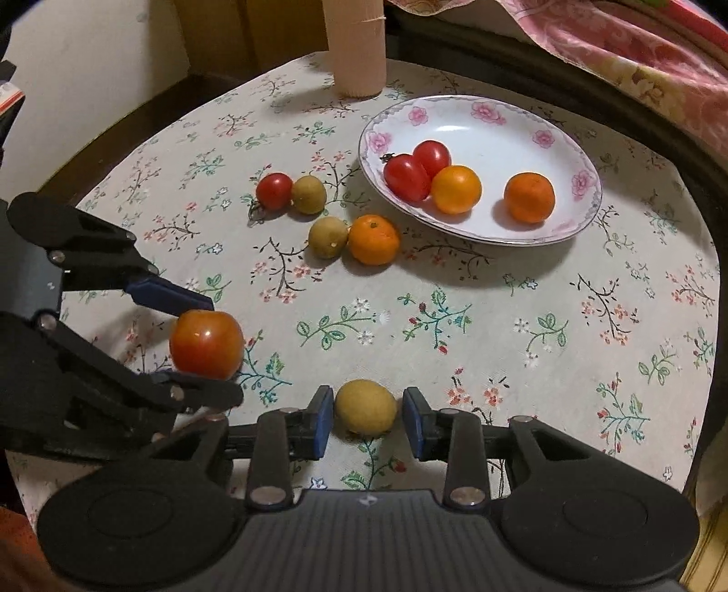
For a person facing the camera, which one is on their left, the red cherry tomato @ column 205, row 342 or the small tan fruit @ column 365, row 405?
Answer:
the small tan fruit
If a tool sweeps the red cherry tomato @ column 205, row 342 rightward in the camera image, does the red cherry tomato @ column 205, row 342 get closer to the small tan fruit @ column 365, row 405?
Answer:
yes
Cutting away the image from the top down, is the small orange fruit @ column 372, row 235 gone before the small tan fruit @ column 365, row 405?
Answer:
yes
